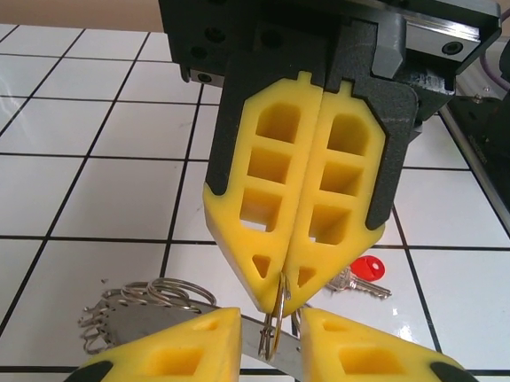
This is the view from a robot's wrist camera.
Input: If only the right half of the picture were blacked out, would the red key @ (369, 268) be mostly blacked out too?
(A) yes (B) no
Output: A
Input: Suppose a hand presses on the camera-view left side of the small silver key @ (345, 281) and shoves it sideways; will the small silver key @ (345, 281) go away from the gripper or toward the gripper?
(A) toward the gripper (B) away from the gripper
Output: B
